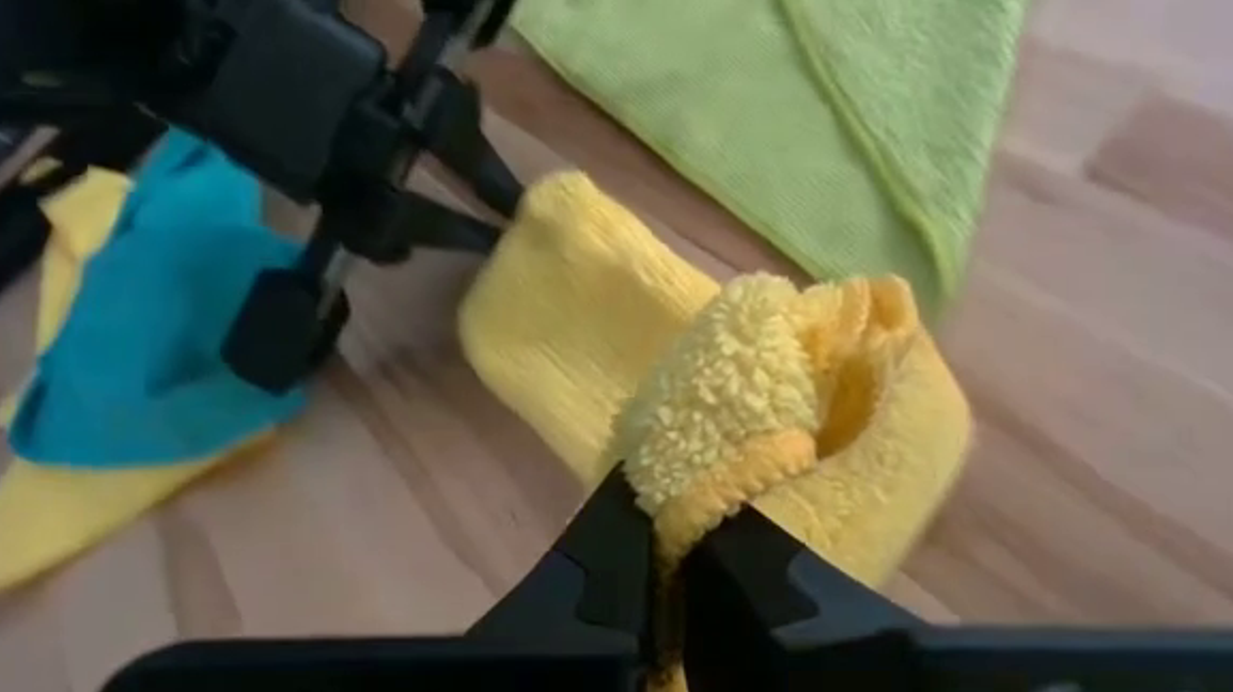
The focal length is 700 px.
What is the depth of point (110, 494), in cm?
31.1
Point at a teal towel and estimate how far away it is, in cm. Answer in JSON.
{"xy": [135, 402], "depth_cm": 28.3}
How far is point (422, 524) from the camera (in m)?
0.26
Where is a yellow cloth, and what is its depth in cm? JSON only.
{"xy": [54, 509], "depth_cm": 31.1}
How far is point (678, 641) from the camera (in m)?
0.09
